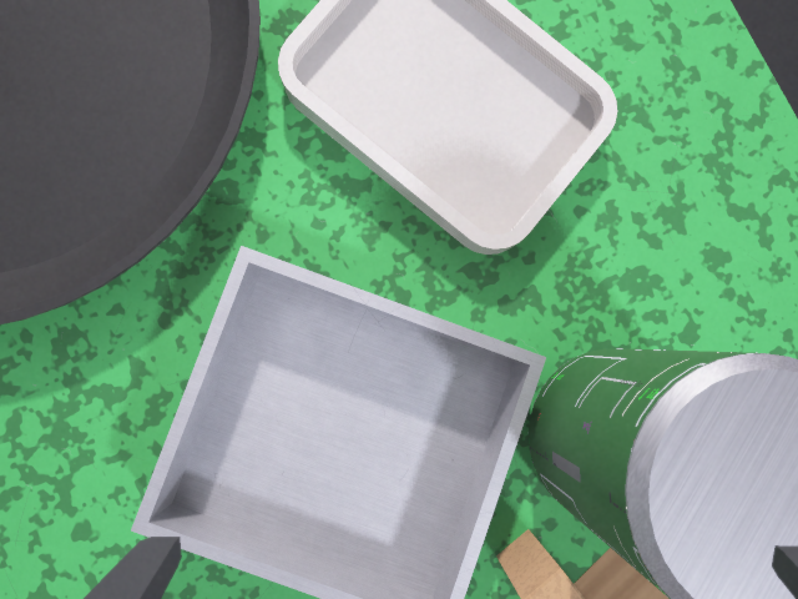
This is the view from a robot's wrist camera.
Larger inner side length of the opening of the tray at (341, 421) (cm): 11cm
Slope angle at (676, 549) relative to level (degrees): 0°
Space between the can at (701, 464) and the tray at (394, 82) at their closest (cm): 5cm
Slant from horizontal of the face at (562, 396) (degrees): 90°
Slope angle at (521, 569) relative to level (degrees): 90°
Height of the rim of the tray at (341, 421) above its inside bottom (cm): 3cm
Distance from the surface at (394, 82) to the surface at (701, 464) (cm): 19cm
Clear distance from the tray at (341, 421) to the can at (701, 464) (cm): 1cm
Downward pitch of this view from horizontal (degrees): 85°
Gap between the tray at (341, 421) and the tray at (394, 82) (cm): 3cm
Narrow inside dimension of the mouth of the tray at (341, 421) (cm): 10cm
